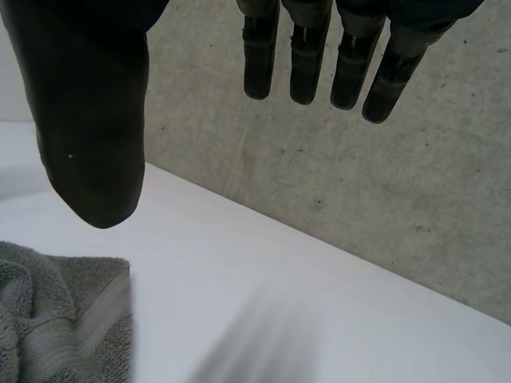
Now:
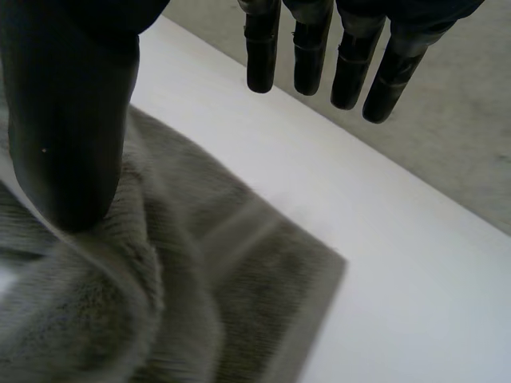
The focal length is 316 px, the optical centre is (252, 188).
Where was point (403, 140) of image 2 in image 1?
[335, 225]
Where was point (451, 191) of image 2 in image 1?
[388, 264]
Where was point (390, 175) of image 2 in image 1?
[330, 262]
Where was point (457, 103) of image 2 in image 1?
[370, 187]
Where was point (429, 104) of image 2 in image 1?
[348, 191]
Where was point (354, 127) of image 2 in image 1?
[289, 219]
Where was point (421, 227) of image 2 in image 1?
[366, 312]
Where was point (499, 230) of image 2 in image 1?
[437, 292]
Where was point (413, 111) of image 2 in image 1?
[337, 198]
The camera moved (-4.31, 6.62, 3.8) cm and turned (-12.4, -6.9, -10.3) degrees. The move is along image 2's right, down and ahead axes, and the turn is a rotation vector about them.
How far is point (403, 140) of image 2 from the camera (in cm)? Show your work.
Match in image 1: (335, 225)
Lens distortion: small
With the camera's turn undone = (335, 225) rotated by (12.4, 6.9, 10.3) degrees = (374, 175)
Parallax in y = 175 - 140 = 35 px
Pixels from centre = 175 - 188 = -13 px
Depth = (focal length * move down - pixels from centre * move ahead) / parallax = (316 * 6.62 - (-13) * 3.8) / 35 = (2091.92 - (-49.4)) / 35 = 2141.32 / 35 = 61.2 cm
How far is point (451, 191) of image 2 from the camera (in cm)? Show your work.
Match in image 1: (388, 264)
Lens distortion: small
With the camera's turn undone = (388, 264) rotated by (12.4, 6.9, 10.3) degrees = (419, 224)
Parallax in y = 224 - 191 = 33 px
Pixels from centre = 224 - 188 = 36 px
Depth = (focal length * move down - pixels from centre * move ahead) / parallax = (316 * 6.62 - 36 * 3.8) / 33 = (2091.92 - 136.8) / 33 = 1955.12 / 33 = 59.2 cm
